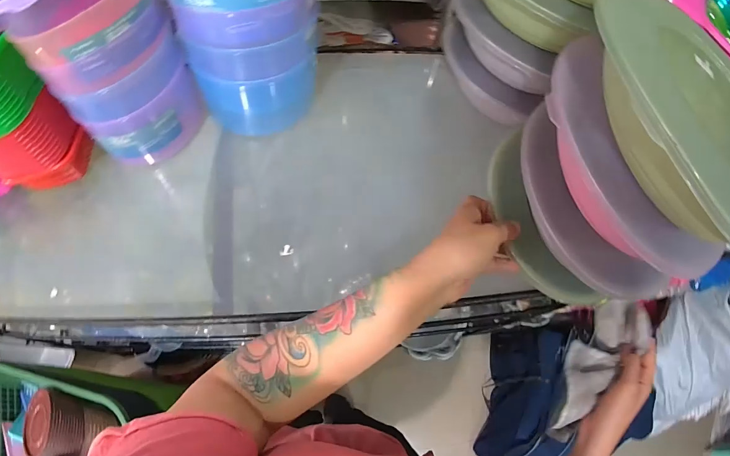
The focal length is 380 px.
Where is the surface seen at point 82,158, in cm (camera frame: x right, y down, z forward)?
(-38.9, -10.8, 42.5)

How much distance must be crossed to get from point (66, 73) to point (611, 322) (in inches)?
25.21

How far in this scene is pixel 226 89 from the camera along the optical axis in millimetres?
433

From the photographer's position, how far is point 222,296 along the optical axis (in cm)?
40.8

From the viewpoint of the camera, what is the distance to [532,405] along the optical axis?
1136 mm

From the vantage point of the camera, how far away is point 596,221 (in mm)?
263

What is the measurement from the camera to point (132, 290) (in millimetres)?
524

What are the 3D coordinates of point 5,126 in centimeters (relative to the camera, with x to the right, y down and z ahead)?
(-37.2, -12.3, 26.3)

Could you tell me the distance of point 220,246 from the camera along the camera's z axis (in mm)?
432

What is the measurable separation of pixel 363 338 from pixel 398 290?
51 mm

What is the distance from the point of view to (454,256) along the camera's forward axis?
335 mm

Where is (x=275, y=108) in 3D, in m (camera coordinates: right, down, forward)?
(-0.115, -0.163, 0.490)

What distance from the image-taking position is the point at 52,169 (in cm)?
37.9

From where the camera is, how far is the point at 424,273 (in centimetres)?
33.1

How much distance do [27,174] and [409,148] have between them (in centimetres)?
67.9
